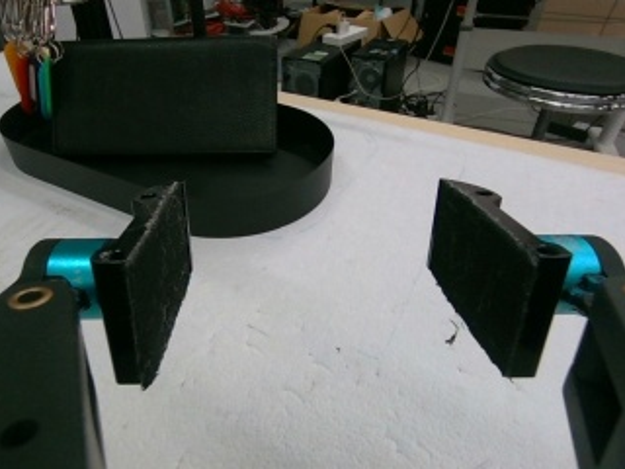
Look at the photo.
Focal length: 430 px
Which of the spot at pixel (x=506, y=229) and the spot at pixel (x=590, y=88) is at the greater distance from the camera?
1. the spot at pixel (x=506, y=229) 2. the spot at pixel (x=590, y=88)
2
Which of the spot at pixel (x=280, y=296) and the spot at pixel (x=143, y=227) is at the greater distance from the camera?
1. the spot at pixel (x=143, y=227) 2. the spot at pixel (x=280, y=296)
2
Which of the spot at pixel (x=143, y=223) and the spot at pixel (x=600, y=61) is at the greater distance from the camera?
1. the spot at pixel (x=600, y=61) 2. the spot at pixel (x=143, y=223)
1
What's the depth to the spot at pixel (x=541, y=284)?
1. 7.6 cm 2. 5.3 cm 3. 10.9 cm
1
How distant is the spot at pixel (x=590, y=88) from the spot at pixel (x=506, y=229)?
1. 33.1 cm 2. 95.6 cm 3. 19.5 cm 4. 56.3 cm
2
